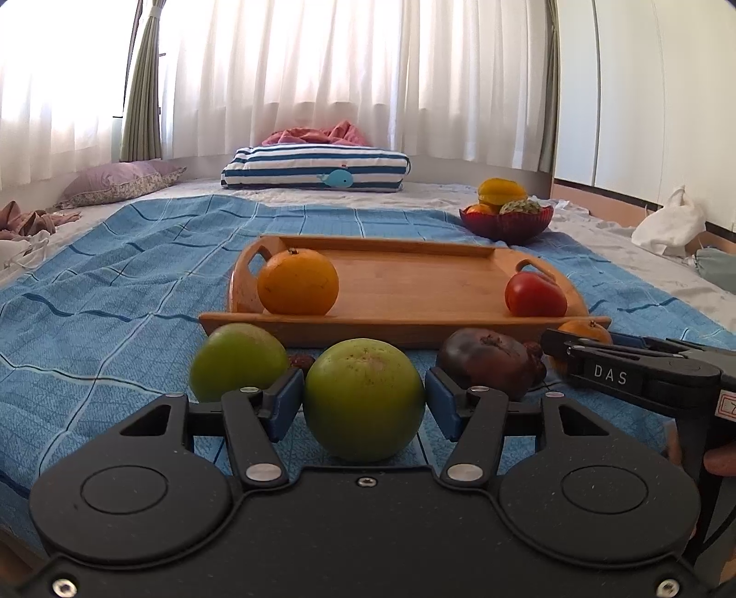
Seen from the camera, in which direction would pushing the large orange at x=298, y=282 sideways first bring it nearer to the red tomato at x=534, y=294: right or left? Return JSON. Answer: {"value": "right"}
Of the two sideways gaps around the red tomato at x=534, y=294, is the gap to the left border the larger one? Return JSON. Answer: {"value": "yes"}
